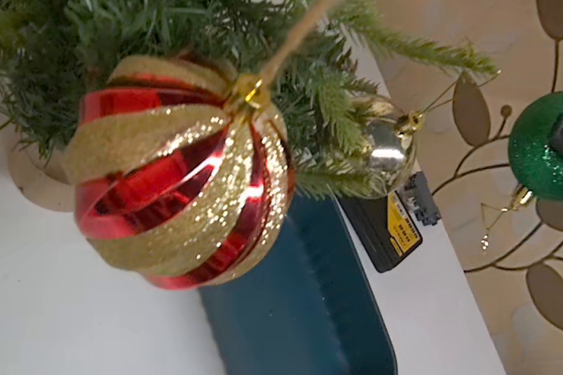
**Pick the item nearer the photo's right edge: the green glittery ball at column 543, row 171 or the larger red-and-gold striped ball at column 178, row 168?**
the green glittery ball

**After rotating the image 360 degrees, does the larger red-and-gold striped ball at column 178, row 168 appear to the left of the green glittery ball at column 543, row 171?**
yes

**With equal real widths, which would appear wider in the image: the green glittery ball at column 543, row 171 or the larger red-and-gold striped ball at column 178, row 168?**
the larger red-and-gold striped ball

